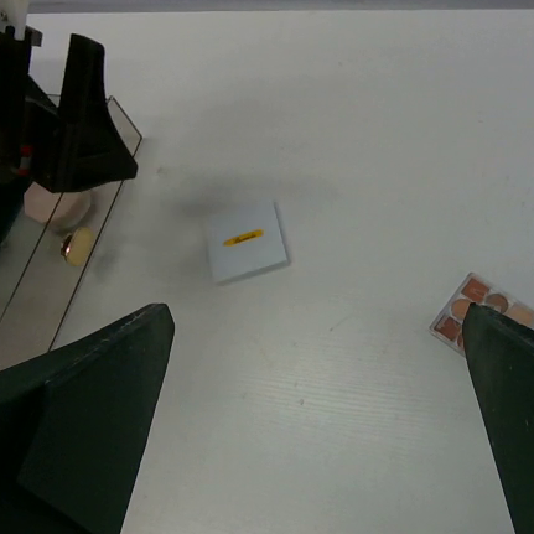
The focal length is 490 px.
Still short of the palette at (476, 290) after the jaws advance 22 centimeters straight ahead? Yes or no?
no
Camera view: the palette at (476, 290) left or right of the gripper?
It's right for the palette at (476, 290).
